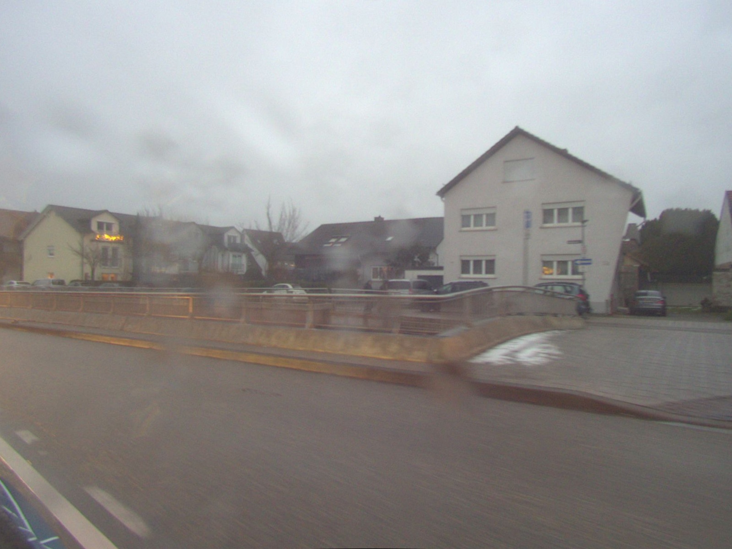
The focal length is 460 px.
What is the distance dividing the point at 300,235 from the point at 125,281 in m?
37.4

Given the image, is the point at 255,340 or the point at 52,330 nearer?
the point at 255,340

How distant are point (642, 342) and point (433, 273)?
25.5 meters

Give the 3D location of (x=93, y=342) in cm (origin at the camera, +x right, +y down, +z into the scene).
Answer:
(-681, 165, 1156)

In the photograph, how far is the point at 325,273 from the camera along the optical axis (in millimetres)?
48884

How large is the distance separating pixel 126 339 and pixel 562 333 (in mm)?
10051

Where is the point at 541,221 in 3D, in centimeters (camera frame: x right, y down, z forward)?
(973, -285, 2505)

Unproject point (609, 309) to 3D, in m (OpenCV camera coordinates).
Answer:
(12.61, 1.78, 23.43)

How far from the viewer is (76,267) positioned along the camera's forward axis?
48.7 metres

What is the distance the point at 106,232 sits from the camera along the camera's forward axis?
163ft

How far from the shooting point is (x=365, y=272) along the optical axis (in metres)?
43.9

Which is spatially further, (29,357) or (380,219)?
(380,219)

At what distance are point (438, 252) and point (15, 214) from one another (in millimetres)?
57701

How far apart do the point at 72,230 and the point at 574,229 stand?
4913 centimetres

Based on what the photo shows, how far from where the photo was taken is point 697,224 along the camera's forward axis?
4458cm

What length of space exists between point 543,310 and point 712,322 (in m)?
12.2

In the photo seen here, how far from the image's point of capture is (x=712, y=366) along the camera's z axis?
6269 millimetres

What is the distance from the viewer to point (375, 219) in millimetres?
51281

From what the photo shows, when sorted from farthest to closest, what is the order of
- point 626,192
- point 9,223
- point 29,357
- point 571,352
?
1. point 9,223
2. point 626,192
3. point 29,357
4. point 571,352

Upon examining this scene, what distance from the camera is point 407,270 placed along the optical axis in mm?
34765

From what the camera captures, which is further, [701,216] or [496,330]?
[701,216]

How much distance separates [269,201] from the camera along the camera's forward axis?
1021 inches

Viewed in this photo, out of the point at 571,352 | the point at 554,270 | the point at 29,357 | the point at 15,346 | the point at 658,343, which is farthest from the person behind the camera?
the point at 554,270
